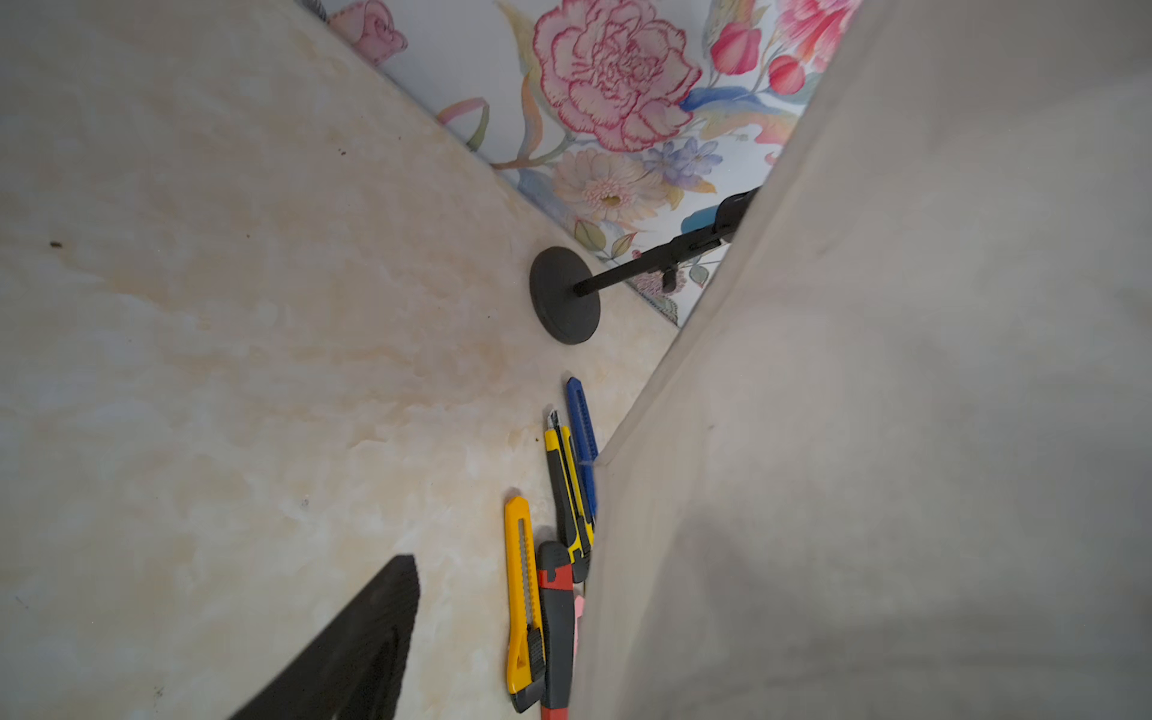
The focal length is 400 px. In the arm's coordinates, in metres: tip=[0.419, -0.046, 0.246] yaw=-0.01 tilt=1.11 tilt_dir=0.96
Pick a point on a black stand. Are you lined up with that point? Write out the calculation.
Black stand: pixel (566, 286)
Where the gripper would land, going straight down: (278, 542)
Error right in the image ≈ 0.225 m
Error up in the image ≈ 0.245 m
Image right, in the arm's axes = (cos(yaw), sin(yaw)) = (cos(-0.01), sin(-0.01)) = (1.000, -0.010)
Image up, in the arm's axes = (-sin(yaw), cos(yaw)) = (0.010, 1.000)
Move = error right × image right + error up × image up = 0.225 × (1.000, -0.010) + 0.245 × (0.010, 1.000) = (0.227, 0.243) m
Target = tip + move = (0.419, -0.046) + (0.227, 0.243) = (0.646, 0.197) m
Distance to move = √(0.227² + 0.243²) = 0.333 m
Lined up (within 0.02 m)? 0.333 ≥ 0.02, so no
